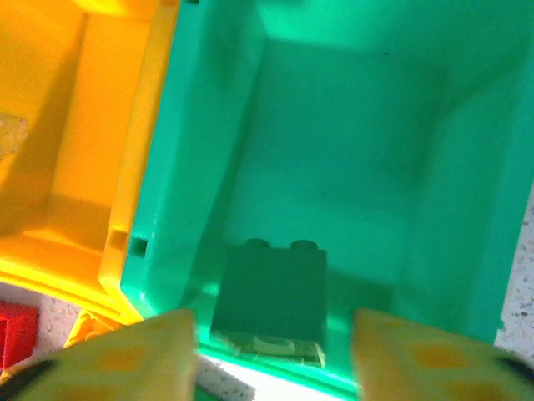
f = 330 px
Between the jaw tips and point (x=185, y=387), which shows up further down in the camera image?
point (x=185, y=387)
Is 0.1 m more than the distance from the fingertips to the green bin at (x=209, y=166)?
yep
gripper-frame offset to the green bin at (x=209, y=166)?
left by 0.028 m, up by 0.024 m and forward by 0.067 m
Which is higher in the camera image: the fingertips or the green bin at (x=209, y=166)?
the green bin at (x=209, y=166)
